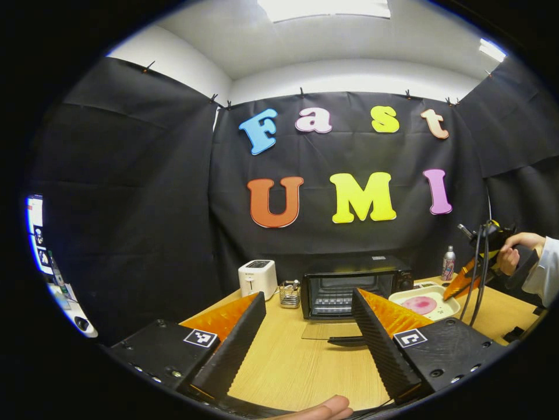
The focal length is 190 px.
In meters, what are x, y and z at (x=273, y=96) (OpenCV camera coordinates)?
(-0.082, -0.952, 1.147)

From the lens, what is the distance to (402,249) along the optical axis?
0.741 m

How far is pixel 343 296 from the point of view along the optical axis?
0.533m

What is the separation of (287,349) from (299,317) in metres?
0.178

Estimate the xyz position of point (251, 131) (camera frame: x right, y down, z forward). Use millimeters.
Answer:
(-194, -554, 1070)

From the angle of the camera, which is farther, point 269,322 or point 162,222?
point 162,222

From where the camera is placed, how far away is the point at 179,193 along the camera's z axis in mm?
921

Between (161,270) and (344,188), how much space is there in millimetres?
1043

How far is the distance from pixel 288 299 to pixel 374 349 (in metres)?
0.604

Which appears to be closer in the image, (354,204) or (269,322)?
(269,322)

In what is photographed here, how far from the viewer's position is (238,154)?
1068mm

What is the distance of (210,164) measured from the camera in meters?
1.119

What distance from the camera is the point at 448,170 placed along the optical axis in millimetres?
701

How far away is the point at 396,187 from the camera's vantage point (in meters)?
0.801

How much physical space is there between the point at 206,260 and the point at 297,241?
0.545m

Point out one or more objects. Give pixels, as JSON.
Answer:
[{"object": "pale wooden table", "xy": [301, 373]}, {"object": "black electric oven", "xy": [348, 286]}]

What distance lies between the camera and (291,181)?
95.4 centimetres

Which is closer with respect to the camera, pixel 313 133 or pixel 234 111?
pixel 313 133
